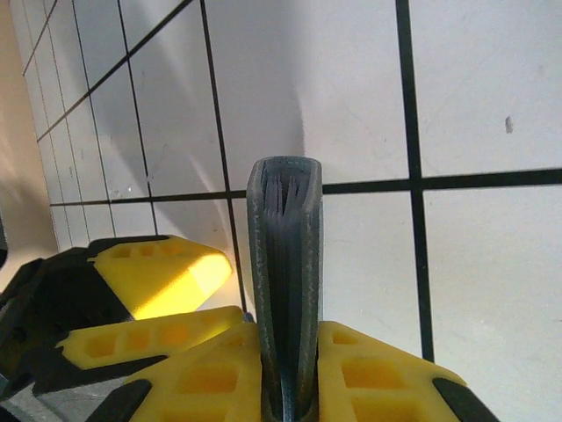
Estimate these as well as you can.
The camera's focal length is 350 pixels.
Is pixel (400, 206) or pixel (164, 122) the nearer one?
pixel (400, 206)

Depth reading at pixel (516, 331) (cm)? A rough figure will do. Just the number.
9

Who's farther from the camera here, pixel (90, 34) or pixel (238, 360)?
pixel (90, 34)

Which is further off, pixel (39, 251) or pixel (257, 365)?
pixel (39, 251)

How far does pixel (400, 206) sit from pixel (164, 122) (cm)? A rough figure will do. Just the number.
16

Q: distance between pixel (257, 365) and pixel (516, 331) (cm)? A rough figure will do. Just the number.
7

